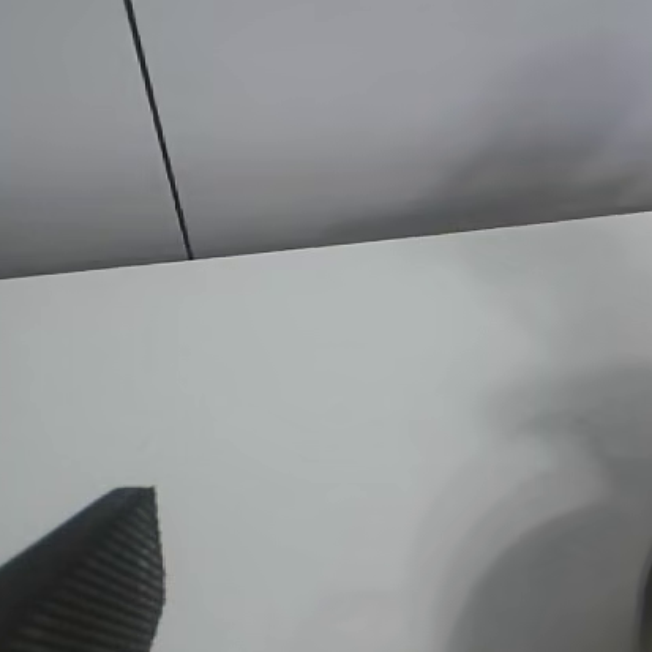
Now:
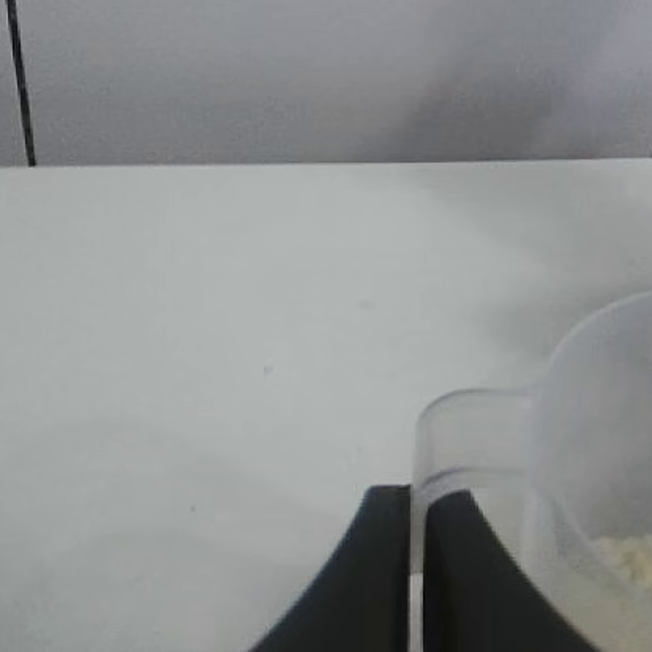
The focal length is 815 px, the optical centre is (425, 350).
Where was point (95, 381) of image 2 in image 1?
[215, 440]
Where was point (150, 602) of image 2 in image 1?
[246, 600]
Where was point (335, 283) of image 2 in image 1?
[375, 349]
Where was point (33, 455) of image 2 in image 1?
[182, 498]
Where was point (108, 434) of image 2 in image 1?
[223, 483]
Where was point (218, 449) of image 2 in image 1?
[287, 495]
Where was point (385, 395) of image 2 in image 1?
[397, 453]
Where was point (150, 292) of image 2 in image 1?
[249, 362]
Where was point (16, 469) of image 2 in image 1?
[173, 508]
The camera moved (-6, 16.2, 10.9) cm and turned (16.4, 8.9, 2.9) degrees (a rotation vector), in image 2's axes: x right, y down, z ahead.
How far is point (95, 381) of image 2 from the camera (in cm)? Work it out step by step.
Same point in image 1: (215, 440)
Lens distortion: small
With the camera's turn undone = (215, 440) rotated by (-16.4, -8.9, -2.9) degrees = (60, 720)
Shift in y = 720 - 381 = 339 px
Pixels from centre = 720 - 350 = 370 px
Depth = (focal length · move down - pixels from centre · move ahead) / shift = (815 · 16.2 - 370 · 10.9) / 339 = (13203 - 4033) / 339 = 9170 / 339 = 27.1 cm
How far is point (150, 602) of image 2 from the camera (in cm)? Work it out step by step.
Same point in image 1: (246, 600)
Lens distortion: small
With the camera's turn undone = (246, 600) rotated by (-16.4, -8.9, -2.9) degrees = (90, 926)
Shift in y = 926 - 602 = 324 px
Pixels from centre = 926 - 350 = 576 px
Depth = (focal length · move down - pixels from centre · move ahead) / shift = (815 · 16.2 - 576 · 10.9) / 324 = (13203 - 6278.4) / 324 = 6924.6 / 324 = 21.4 cm
